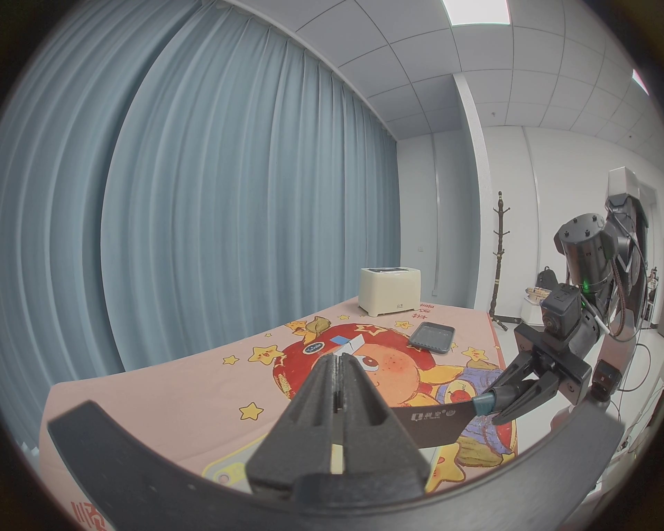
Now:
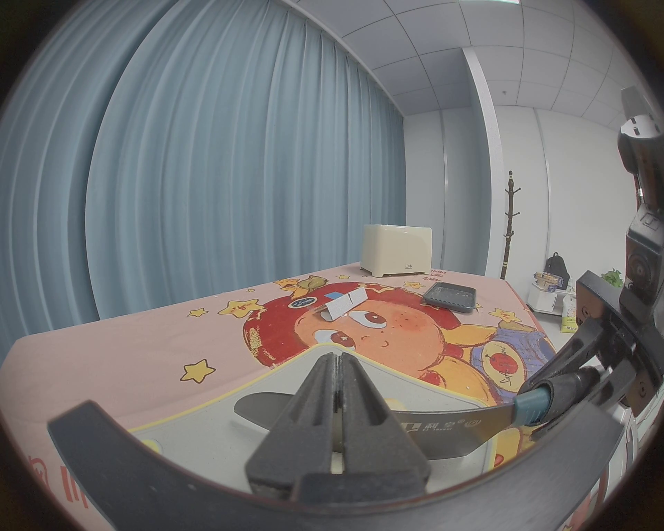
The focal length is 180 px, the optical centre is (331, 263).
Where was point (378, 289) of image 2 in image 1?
[373, 331]
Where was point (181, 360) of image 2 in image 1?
[235, 404]
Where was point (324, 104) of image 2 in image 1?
[322, 137]
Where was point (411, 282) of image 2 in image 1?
[401, 321]
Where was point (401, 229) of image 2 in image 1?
[394, 274]
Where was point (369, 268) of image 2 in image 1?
[365, 307]
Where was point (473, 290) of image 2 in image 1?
[453, 329]
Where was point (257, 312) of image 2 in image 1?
[280, 359]
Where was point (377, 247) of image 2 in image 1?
[372, 291]
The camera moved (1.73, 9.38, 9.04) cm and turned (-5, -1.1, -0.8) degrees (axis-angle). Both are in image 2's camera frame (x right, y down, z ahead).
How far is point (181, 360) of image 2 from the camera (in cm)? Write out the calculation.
Match in image 1: (235, 404)
Lens distortion: too large to triangulate
Depth ~ 15.1 cm
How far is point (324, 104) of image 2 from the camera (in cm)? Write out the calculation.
Match in image 1: (322, 137)
Lens distortion: too large to triangulate
Depth ~ 110.6 cm
